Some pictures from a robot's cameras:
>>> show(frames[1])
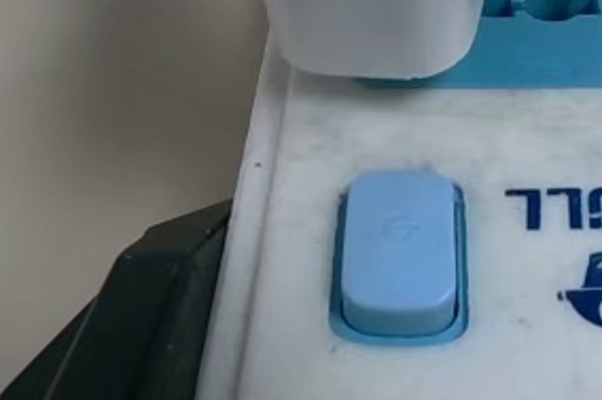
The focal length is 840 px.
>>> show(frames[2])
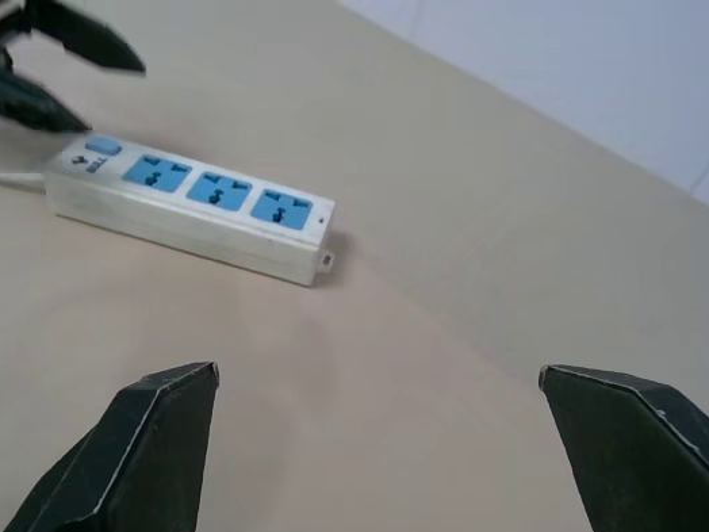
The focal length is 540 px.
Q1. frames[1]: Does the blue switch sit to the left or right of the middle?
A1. right

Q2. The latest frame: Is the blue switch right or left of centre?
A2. left

